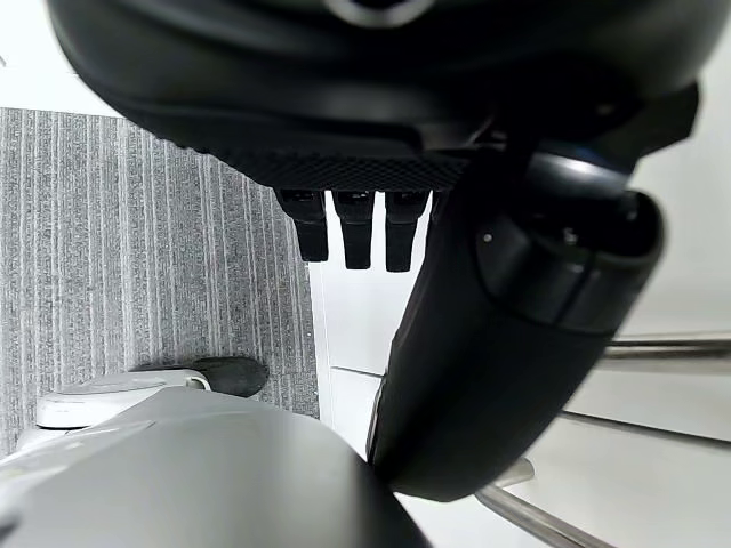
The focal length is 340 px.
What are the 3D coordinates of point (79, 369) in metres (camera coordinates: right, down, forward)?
(-0.443, 0.114, 0.491)

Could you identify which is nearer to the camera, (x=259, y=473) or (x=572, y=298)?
(x=572, y=298)

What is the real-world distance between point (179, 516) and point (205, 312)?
538 mm

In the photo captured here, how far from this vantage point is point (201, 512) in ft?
0.23

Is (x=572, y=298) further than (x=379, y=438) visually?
No

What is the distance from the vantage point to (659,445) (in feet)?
0.35

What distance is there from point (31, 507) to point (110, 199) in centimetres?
59.8

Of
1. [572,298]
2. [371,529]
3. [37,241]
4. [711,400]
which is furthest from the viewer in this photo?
[37,241]

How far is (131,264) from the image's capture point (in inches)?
20.64

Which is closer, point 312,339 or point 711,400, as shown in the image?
point 711,400

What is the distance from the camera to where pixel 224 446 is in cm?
8.6

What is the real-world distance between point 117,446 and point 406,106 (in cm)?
10.7

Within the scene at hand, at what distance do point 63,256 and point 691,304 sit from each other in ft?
2.27

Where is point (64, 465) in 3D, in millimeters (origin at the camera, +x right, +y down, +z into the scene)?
(-80, 44, 84)

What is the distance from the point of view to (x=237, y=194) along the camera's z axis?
0.59m

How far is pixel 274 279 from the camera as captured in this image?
593mm

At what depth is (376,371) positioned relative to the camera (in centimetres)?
34.2

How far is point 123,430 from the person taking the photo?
0.320 ft

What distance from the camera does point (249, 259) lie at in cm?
58.2

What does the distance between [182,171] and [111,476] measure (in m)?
0.60

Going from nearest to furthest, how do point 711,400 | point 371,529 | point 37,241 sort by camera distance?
1. point 371,529
2. point 711,400
3. point 37,241

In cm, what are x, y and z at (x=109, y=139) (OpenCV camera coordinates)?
(-43.4, -23.9, 53.4)

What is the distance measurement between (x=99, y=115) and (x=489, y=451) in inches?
28.60
